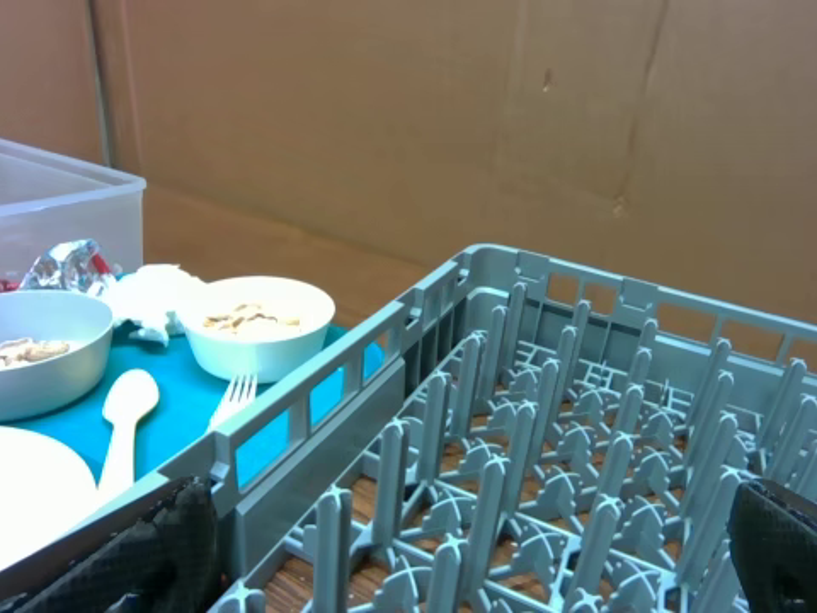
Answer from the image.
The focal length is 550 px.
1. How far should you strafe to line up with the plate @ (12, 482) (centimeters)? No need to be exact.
Left: 25 cm
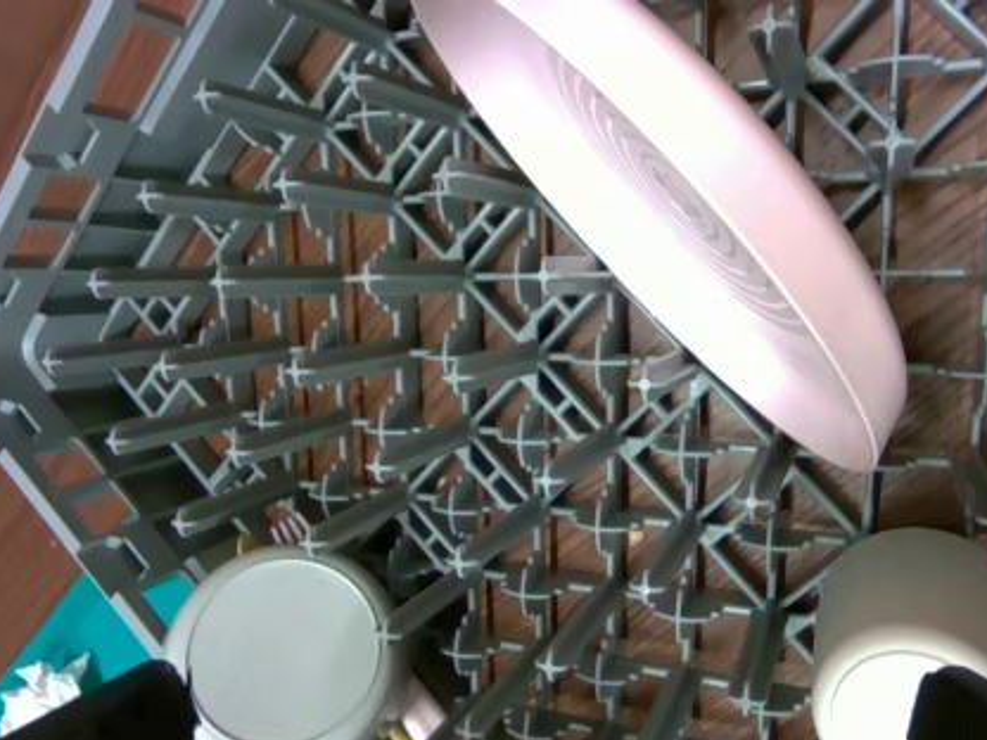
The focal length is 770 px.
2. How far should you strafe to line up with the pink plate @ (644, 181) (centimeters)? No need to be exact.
Right: 3 cm
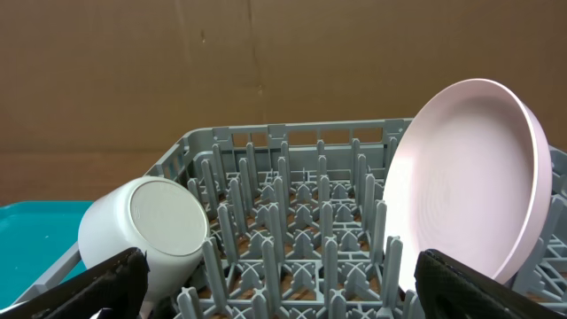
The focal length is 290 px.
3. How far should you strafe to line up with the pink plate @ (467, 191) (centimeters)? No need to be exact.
Right: 16 cm
